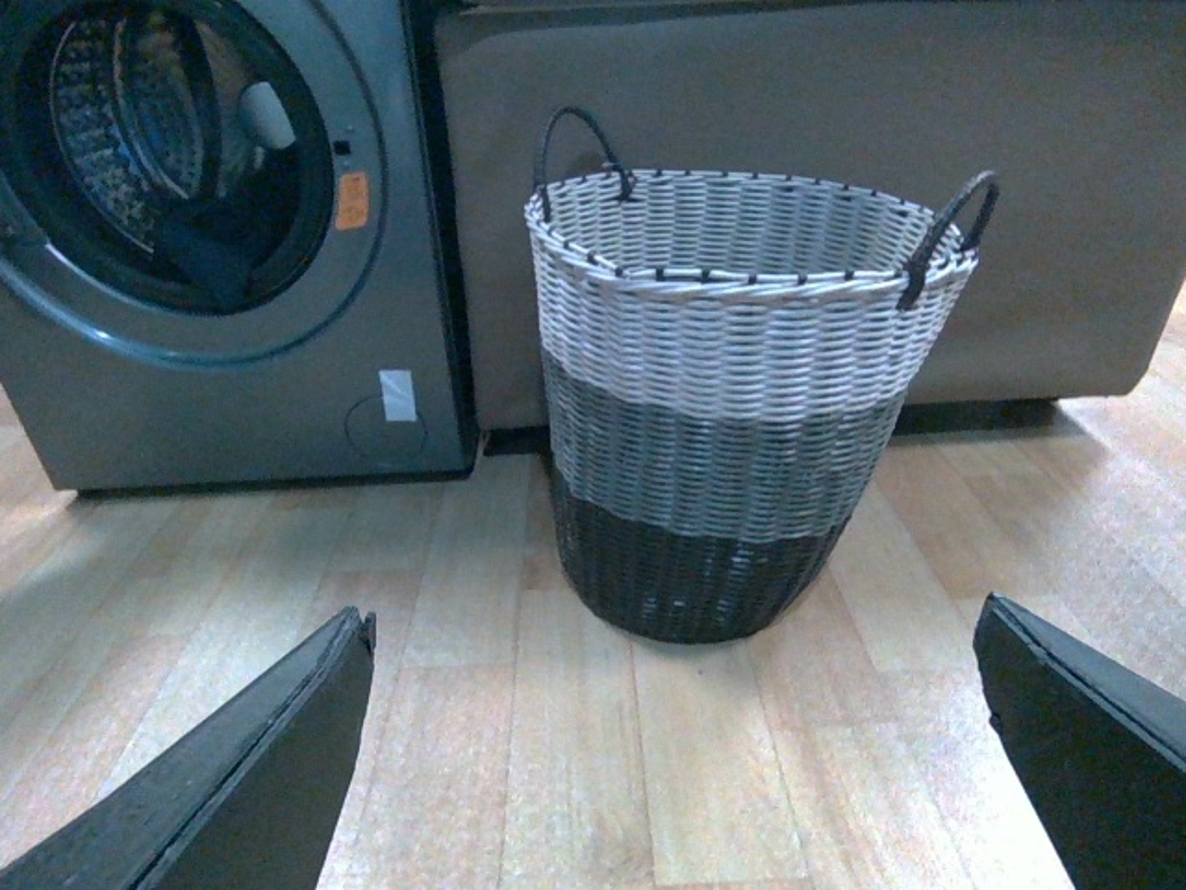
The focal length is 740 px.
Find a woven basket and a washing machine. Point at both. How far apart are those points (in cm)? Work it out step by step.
Woven basket: at (738, 323), depth ≈ 59.0 cm
Washing machine: at (232, 306), depth ≈ 88.6 cm
Gap across the image ≈ 55.7 cm
Depth gap = 88.6 − 59.0 = 29.6 cm
Distance = √(gap across the image² + depth gap²) = √(55.7² + 29.6²) = 63.1 cm
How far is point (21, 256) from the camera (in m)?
0.843
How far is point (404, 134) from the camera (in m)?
0.800
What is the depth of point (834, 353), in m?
0.596
